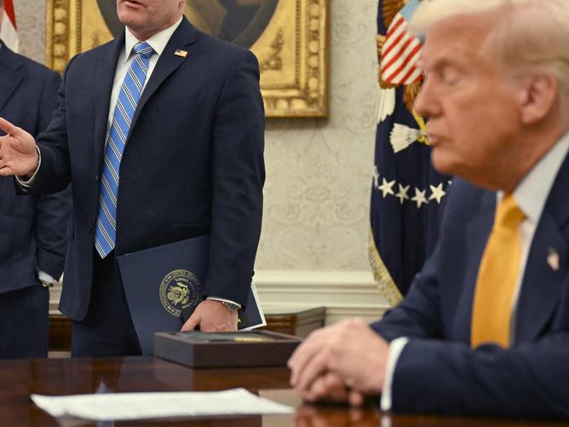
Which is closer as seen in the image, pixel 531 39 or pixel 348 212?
pixel 531 39

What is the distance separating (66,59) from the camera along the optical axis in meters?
5.77

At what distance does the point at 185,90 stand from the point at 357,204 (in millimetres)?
2518

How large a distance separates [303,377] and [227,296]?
4.93 ft

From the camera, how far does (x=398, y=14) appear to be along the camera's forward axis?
532cm

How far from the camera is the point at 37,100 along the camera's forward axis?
4.28 metres

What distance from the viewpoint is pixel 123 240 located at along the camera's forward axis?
3.26 m

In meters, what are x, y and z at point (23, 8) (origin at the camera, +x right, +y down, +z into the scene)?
(-1.39, -1.10, 5.88)

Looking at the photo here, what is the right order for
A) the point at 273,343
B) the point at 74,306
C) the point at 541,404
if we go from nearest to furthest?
the point at 541,404
the point at 273,343
the point at 74,306

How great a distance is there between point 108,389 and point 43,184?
1.49m

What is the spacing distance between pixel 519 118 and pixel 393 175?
352 cm

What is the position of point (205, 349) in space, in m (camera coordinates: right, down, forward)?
(-0.15, 0.27, 2.18)

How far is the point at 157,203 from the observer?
3.30 m

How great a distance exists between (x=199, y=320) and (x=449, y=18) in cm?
161

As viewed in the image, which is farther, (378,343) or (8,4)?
(8,4)

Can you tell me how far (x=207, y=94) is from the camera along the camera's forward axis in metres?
3.40

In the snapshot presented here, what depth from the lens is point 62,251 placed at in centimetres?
412

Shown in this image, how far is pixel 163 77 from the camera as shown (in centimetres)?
338

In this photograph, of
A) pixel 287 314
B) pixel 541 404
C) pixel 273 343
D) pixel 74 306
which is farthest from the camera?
pixel 287 314

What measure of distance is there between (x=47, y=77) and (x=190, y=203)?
1278 millimetres

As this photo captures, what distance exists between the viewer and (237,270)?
327cm

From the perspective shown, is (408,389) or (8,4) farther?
(8,4)

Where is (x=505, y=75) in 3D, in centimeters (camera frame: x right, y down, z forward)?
(36, -22, 181)
